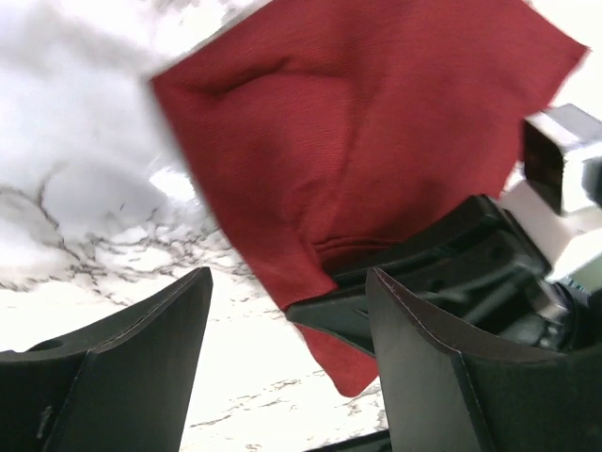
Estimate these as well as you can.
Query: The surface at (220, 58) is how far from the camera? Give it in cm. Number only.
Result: 13.9
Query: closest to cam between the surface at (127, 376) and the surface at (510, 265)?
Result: surface at (127, 376)
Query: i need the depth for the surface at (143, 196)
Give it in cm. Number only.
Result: 15.5
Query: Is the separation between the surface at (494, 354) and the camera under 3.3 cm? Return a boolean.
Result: False
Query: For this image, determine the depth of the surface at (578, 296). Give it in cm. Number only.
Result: 21.9
